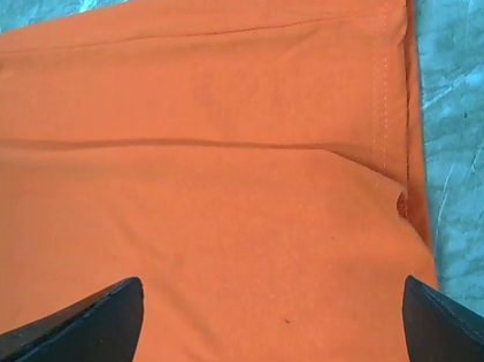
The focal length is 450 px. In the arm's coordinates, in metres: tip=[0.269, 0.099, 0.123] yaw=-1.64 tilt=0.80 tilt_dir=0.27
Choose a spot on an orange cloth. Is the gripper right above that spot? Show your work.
Orange cloth: pixel (212, 141)
Spot straight below the gripper: (344, 242)
Offset right in the picture ≈ -0.080 m
Offset up in the picture ≈ 0.058 m
Picture right, in the arm's axes = (cos(yaw), sin(yaw)) = (cos(-1.64), sin(-1.64)) = (-0.069, -0.998)
Picture up, in the arm's axes = (-sin(yaw), cos(yaw)) = (0.998, -0.069)
Move = offset right × picture right + offset up × picture up = -0.080 × (-0.069, -0.998) + 0.058 × (0.998, -0.069) = (0.063, 0.076) m
New position = tip + move = (0.269, 0.099) + (0.063, 0.076) = (0.332, 0.175) m
Length of the move = √(0.063² + 0.076²) = 0.099 m
Lined up (within 0.02 m)? 0.099 ≥ 0.02, so no
